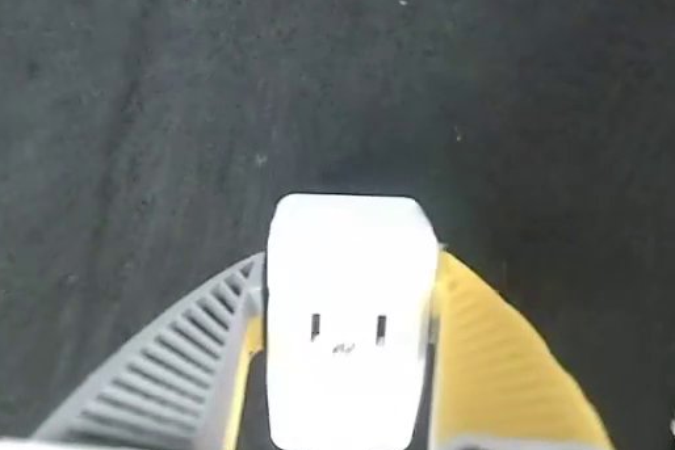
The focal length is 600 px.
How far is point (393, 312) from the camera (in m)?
0.111
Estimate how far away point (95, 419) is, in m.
0.081
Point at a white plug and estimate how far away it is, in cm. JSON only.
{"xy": [352, 260], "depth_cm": 10.9}
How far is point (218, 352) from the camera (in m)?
0.096
